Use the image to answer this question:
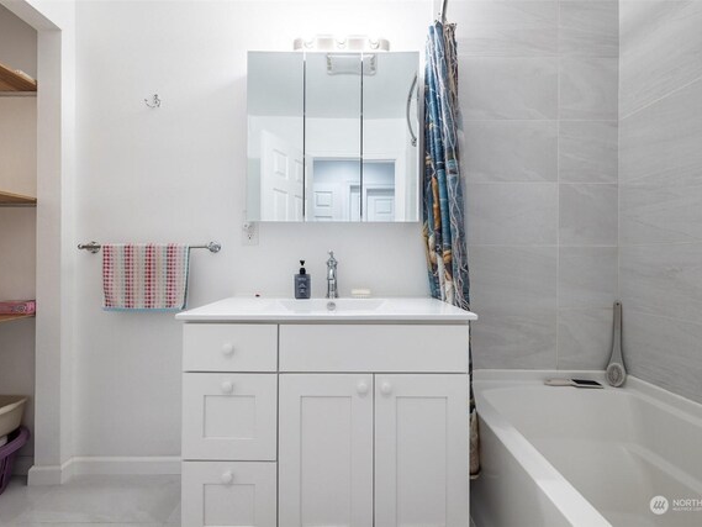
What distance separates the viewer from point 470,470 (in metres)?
1.41

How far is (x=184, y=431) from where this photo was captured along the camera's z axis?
124 centimetres

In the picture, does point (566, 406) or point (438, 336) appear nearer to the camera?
point (438, 336)

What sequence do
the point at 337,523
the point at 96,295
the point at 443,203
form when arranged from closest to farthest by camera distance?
the point at 337,523 < the point at 443,203 < the point at 96,295

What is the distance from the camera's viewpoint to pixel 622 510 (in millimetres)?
1425

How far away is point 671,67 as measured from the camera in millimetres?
1473

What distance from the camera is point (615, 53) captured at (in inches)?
70.1

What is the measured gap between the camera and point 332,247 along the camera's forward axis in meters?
1.83

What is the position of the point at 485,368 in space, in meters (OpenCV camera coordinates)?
(0.62, 0.49, 1.80)

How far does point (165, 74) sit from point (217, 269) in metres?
0.95

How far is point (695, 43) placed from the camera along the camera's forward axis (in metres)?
1.37

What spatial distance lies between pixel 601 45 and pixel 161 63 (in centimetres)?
204

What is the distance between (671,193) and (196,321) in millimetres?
1791

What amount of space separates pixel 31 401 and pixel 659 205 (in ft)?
9.45

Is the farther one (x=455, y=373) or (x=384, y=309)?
(x=384, y=309)

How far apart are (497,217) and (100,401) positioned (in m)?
2.05

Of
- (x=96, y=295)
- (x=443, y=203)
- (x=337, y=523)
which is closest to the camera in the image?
(x=337, y=523)

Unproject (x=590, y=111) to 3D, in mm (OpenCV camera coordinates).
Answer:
(1091, -692, 1779)

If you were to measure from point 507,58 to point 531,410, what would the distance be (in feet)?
5.18

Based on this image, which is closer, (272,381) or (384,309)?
(272,381)

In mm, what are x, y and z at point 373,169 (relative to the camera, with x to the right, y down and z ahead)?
(99, -420, 1739)

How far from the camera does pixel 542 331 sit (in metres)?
1.80

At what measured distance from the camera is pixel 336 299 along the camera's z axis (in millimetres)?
1731
